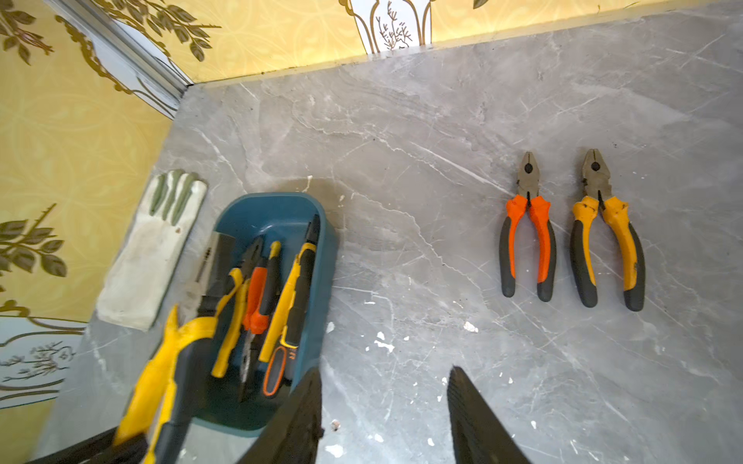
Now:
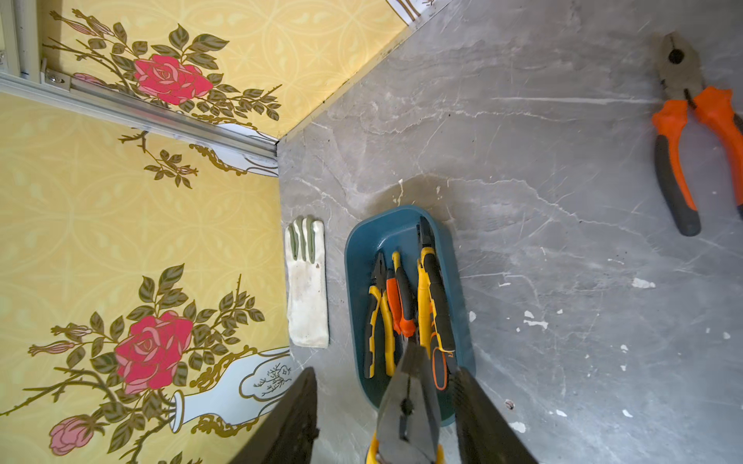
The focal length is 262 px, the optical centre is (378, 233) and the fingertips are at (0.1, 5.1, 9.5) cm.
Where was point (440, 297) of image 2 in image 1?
[303, 292]
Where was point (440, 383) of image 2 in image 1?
[270, 388]
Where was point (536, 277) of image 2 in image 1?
[397, 302]
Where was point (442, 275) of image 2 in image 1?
[314, 270]
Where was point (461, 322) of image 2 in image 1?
[315, 328]
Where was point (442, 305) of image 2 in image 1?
[302, 300]
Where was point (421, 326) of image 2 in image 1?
[273, 323]
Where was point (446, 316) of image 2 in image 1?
[301, 312]
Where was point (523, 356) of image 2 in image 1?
[363, 375]
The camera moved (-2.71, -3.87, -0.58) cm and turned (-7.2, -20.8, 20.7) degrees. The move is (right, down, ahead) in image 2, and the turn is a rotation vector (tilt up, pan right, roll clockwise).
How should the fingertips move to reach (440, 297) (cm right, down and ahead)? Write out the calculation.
Same point in image 1: (303, 292)
Lens distortion: small
Without the rotation = (303, 292) rotated by (7.2, 20.8, -20.7) degrees = (417, 262)
Shift in y = 262 - 297 = -35 px
Pixels from centre = 262 - 233 = 29 px
Depth = (focal length × move down - pixels from centre × move ahead) / shift = (262 × (-3.87) - 29 × (-0.58)) / (-35) = (-1013.94 - (-16.82)) / (-35) = -997.12 / (-35) = 28.5 cm
Right of the camera ≈ 6.7 cm
Down from the camera ≈ 6.4 cm
From the fingertips = (right, down, depth) - fingertips = (6.7, 6.4, 28.5) - (0.1, 5.1, 9.5) = (6.6, 1.3, 19.0) cm
Is that point where the fingertips would close? no
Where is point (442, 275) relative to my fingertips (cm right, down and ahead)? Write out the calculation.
Same point in image 1: (314, 270)
Lens distortion: small
Without the rotation = (314, 270) rotated by (7.2, 20.8, -20.7) degrees = (420, 240)
Shift in y = 240 - 275 = -35 px
Pixels from centre = 240 - 233 = 7 px
Depth = (focal length × move down - pixels from centre × move ahead) / shift = (262 × (-3.87) - 7 × (-0.58)) / (-35) = (-1013.94 - (-4.06)) / (-35) = -1009.88 / (-35) = 28.9 cm
Right of the camera ≈ 7.0 cm
Down from the camera ≈ 4.3 cm
From the fingertips = (right, down, depth) - fingertips = (7.0, 4.3, 28.9) - (0.1, 5.1, 9.5) = (6.9, -0.8, 19.4) cm
Is that point where the fingertips would close? no
